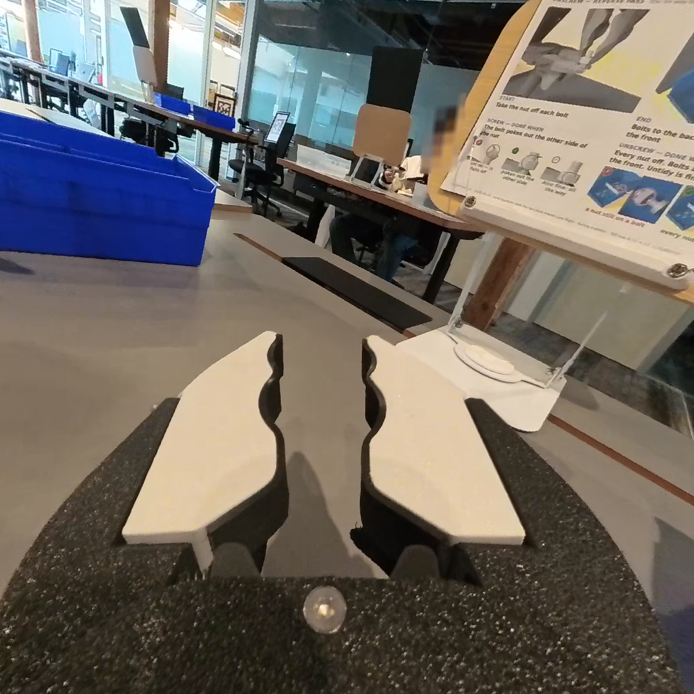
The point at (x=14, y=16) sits 4.9 m from the camera.
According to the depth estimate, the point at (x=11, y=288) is 0.3 m from the camera.
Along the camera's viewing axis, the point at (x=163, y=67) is 4.3 m out.
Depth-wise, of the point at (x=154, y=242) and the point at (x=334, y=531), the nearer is the point at (x=334, y=531).
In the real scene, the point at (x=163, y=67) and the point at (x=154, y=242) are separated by 5.4 m, point to point.
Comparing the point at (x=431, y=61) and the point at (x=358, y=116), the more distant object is the point at (x=431, y=61).
